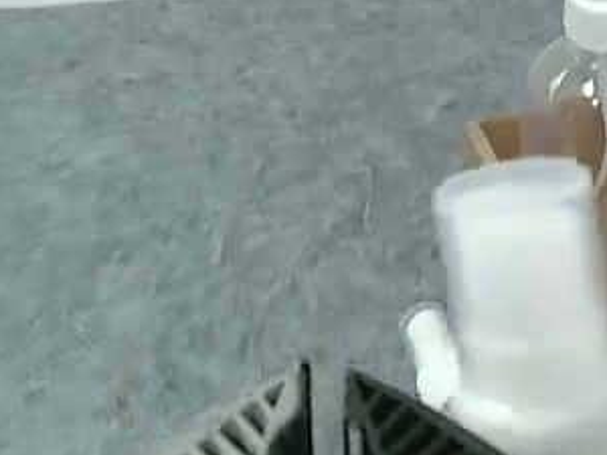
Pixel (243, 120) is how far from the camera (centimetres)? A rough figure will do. 45 centimetres
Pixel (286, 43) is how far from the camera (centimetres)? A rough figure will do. 49 centimetres
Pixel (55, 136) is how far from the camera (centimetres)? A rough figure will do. 46 centimetres
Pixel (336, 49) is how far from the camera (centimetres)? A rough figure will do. 49 centimetres
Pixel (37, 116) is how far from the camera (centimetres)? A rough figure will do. 47 centimetres
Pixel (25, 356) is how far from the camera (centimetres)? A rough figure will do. 37 centimetres
